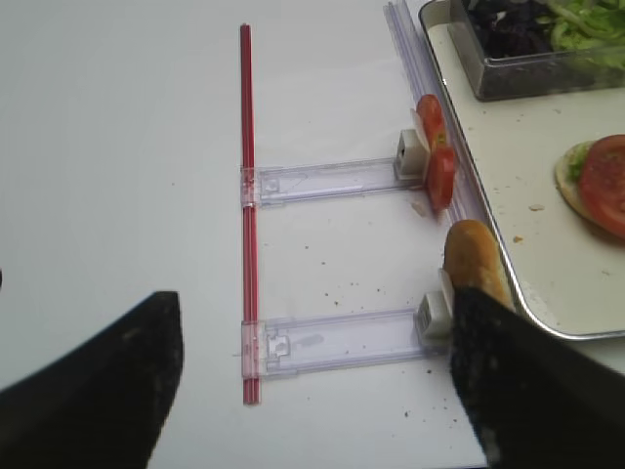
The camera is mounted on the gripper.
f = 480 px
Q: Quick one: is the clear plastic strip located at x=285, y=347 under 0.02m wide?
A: no
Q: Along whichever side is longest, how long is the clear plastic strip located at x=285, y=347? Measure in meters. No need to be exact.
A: The longest visible dimension of the clear plastic strip located at x=285, y=347 is 0.12m.
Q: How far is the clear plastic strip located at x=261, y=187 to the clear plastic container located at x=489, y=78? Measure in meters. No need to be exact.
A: The Euclidean distance from the clear plastic strip located at x=261, y=187 to the clear plastic container located at x=489, y=78 measures 0.22m.
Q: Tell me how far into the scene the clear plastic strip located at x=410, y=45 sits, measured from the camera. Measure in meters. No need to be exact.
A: The z-distance from the camera to the clear plastic strip located at x=410, y=45 is 0.50m.
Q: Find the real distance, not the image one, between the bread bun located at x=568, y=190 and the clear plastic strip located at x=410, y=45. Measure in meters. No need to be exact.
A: The Euclidean distance from the bread bun located at x=568, y=190 to the clear plastic strip located at x=410, y=45 measures 0.22m.
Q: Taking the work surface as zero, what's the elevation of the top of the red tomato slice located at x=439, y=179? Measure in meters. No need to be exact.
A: Measured up from the work surface, the highest point of the red tomato slice located at x=439, y=179 is at 0.06m.
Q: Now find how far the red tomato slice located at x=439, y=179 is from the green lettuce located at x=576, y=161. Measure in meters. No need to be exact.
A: Going straight from the green lettuce located at x=576, y=161 to the red tomato slice located at x=439, y=179 covers 0.12m.
